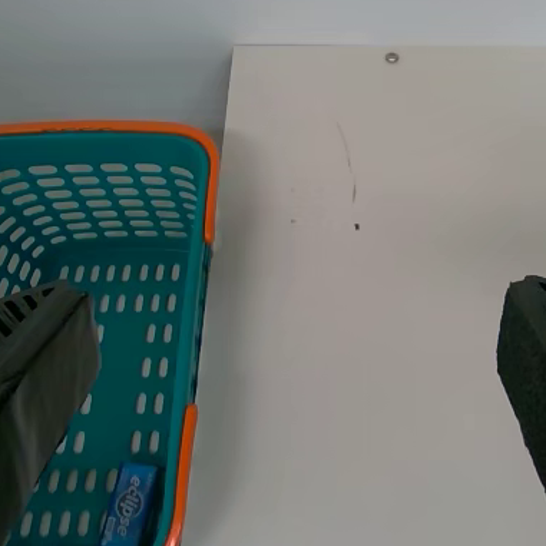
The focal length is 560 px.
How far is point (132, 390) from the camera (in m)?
0.571
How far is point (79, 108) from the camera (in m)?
0.688
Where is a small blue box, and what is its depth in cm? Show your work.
Pixel: (129, 509)
Edges: (108, 505), (145, 514)
Size in pixels = √((145 − 108)² + (514 − 505)²) = 38 px
Real size ≈ 3.6 cm
Depth = focal length × real size / size in pixels = 560 × 3.6 / 38 = 53.1 cm
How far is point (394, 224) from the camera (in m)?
0.503
